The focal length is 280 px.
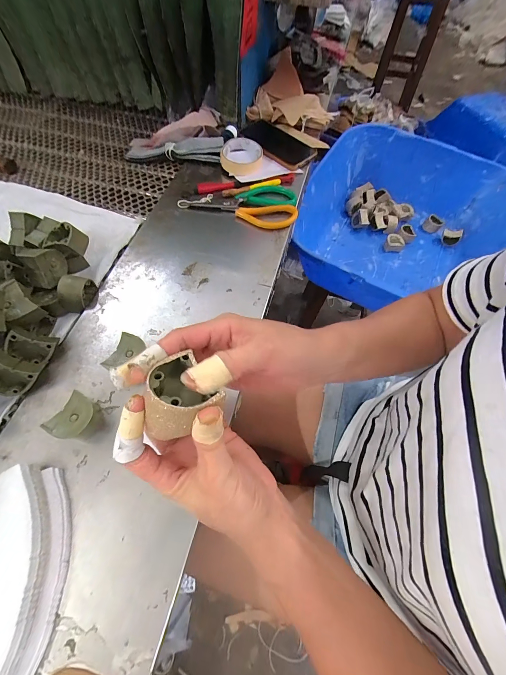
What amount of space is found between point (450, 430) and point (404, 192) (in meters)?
0.912

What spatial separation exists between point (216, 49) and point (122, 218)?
13.64 inches

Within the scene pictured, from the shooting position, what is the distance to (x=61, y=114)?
0.632 metres

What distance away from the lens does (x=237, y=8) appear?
1.425ft

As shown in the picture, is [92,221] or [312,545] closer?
[312,545]

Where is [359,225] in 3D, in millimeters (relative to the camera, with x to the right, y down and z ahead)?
(315, -331, 825)

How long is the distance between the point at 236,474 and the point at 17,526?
0.223m

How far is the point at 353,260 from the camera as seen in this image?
2.586 ft

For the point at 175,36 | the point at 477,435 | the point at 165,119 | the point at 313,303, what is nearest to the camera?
the point at 477,435

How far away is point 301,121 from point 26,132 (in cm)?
58.8

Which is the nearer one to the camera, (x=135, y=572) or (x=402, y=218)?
(x=135, y=572)

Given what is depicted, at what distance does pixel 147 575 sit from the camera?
0.828 feet

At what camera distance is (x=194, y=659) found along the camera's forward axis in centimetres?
72.6

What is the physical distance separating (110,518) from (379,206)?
97.1 centimetres

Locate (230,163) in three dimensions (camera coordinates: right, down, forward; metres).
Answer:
(-0.040, -0.315, 0.505)

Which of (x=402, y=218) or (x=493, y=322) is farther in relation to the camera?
(x=402, y=218)

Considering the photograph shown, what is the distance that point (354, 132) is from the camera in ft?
2.521

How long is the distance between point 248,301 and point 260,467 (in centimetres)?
23.3

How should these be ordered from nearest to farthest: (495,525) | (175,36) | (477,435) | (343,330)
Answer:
(495,525) → (477,435) → (343,330) → (175,36)

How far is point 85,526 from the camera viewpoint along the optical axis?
264 mm

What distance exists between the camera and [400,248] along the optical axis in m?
0.801

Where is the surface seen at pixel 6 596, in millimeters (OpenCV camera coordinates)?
(-199, 210, 226)

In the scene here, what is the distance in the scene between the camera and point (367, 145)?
812mm
